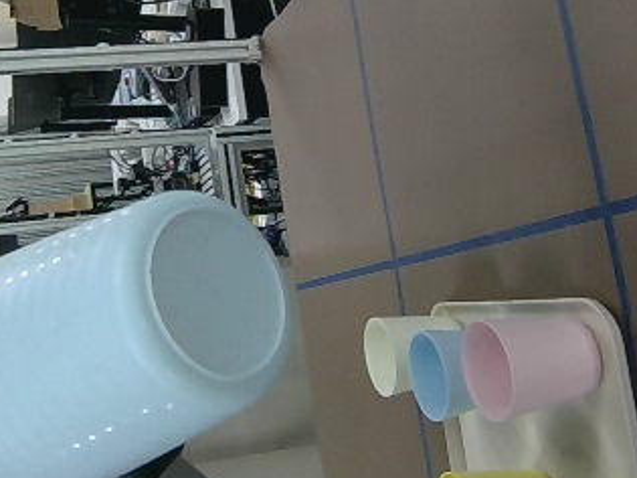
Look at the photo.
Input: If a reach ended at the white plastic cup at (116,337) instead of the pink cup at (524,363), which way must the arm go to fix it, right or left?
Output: right
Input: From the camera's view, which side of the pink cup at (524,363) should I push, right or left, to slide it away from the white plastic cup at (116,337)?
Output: left
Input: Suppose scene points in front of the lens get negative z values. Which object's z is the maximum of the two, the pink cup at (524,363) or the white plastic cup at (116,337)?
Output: the white plastic cup
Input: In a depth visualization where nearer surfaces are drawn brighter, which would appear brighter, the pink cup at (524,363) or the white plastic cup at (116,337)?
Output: the white plastic cup
